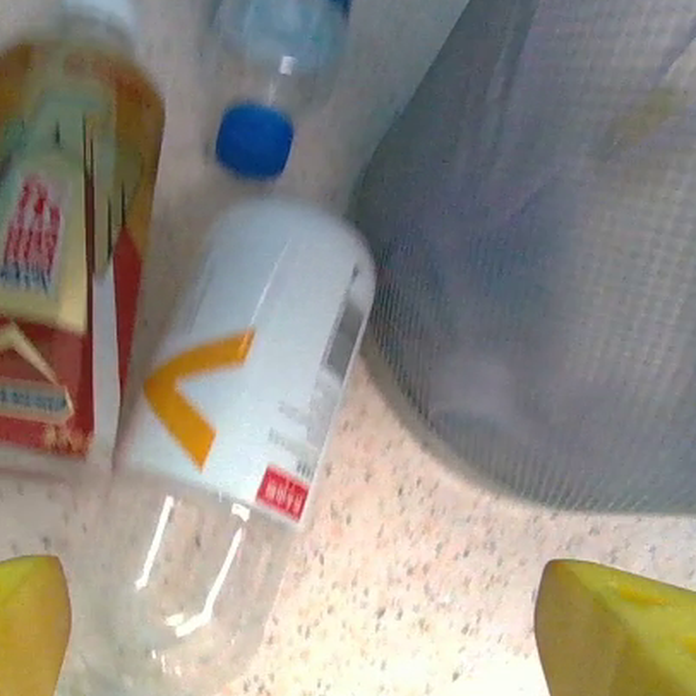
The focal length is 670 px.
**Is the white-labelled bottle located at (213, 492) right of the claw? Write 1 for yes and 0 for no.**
0

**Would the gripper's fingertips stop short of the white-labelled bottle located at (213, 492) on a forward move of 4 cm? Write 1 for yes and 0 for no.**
1

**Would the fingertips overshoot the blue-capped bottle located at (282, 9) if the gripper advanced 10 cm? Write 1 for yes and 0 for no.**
0

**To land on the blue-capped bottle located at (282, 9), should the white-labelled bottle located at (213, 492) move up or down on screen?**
Up

